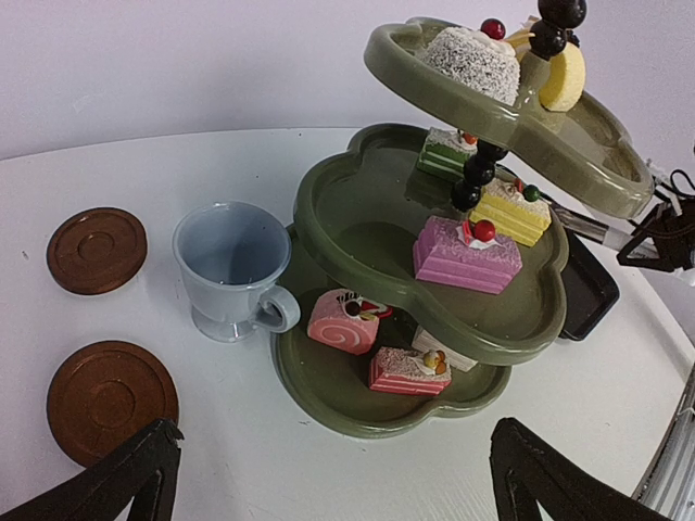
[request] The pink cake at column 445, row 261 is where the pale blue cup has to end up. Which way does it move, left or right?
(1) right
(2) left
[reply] 1
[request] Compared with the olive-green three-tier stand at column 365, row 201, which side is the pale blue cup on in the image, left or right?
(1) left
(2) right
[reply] 1
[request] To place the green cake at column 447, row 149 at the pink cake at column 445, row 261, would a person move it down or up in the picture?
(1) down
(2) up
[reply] 1
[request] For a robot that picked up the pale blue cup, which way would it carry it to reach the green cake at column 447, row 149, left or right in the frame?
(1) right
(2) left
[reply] 1
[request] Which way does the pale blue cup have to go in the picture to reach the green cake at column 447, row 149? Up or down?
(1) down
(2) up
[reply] 2
